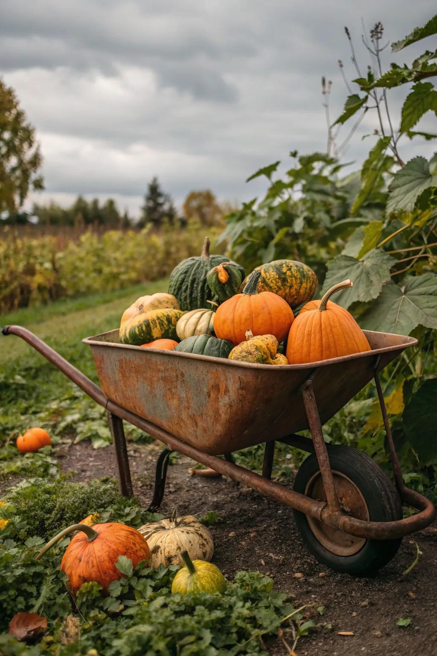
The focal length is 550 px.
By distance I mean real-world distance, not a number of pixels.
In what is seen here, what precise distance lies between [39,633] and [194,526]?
0.71 metres

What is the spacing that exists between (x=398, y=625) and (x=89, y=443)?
8.86 feet

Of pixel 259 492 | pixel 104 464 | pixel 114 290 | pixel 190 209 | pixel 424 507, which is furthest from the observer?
pixel 190 209

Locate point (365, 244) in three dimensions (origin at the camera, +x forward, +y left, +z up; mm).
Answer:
(3008, -799, 453)

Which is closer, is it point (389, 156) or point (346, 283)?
point (346, 283)

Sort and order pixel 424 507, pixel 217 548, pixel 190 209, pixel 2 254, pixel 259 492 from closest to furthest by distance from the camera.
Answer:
1. pixel 424 507
2. pixel 217 548
3. pixel 259 492
4. pixel 2 254
5. pixel 190 209

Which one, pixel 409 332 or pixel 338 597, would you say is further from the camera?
pixel 409 332

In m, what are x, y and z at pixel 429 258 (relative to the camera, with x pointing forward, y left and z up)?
(3.04, -1.16, 0.38)

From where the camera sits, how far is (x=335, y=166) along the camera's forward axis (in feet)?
16.6

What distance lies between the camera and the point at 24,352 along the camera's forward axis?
20.8 ft

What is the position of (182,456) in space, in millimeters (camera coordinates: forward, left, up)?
(3748, 247, -868)

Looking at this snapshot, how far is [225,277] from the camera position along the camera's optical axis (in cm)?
237

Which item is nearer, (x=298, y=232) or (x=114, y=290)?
(x=298, y=232)

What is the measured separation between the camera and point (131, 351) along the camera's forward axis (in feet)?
7.72

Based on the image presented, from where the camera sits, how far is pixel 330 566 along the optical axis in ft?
6.92

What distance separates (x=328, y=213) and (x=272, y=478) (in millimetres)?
2716

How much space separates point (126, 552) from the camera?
2.03m

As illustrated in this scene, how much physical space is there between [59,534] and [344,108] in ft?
7.57

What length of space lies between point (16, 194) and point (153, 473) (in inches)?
858

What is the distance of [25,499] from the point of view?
2643 millimetres

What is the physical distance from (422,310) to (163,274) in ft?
37.6

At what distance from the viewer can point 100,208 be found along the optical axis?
38281mm

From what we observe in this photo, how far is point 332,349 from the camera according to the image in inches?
79.3
